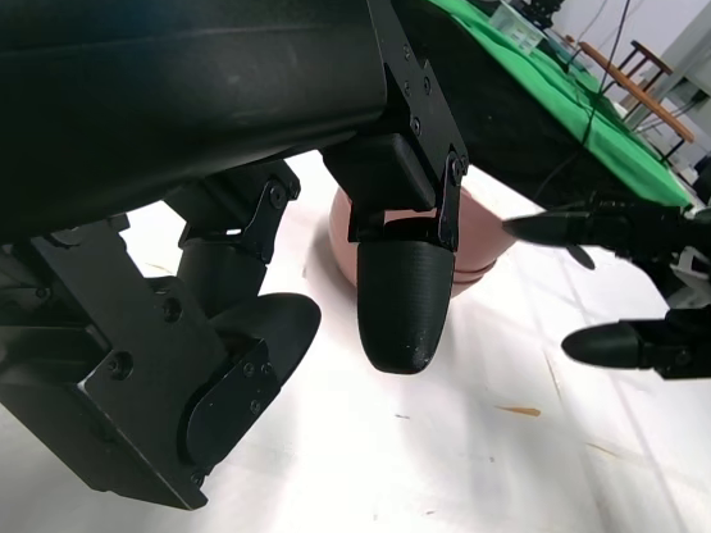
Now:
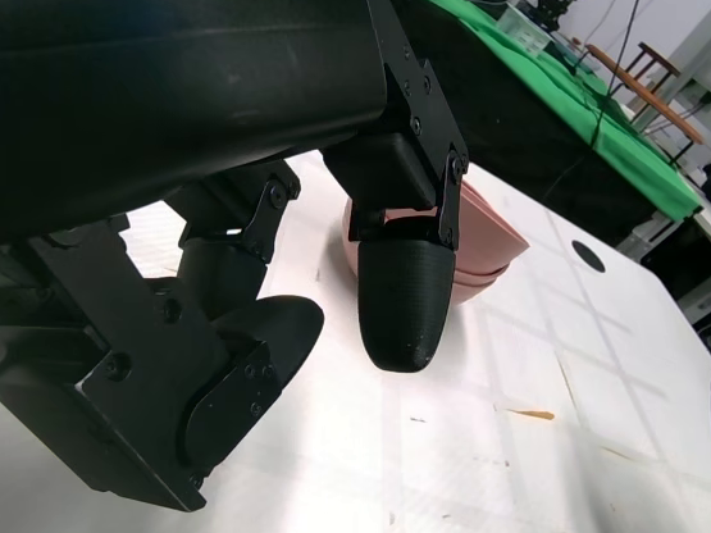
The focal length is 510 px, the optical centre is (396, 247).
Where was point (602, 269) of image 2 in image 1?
[592, 267]
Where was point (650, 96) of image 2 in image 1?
[642, 94]
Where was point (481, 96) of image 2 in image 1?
[473, 93]
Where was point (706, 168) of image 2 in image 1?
[697, 166]
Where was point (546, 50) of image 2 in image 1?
[539, 47]
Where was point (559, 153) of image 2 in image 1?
[550, 150]
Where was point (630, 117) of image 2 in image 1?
[623, 115]
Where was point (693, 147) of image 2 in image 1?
[684, 146]
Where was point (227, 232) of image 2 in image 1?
moved
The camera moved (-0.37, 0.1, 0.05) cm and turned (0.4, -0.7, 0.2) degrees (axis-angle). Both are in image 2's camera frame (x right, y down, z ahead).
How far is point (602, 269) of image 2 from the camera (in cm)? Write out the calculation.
In image 1: (592, 267)
Lens distortion: small
Without the rotation = (592, 267) rotated by (-0.4, 0.7, -0.2) degrees = (599, 270)
Parallax in x = 599 - 602 = -3 px, too small to triangulate
Depth ~ 67.7 cm
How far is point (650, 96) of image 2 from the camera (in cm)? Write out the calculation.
In image 1: (642, 94)
Lens distortion: small
Without the rotation = (642, 94) rotated by (-0.4, 0.7, -0.2) degrees = (649, 96)
Parallax in x = 649 - 650 = -1 px, too small to triangulate
Depth ~ 118.9 cm
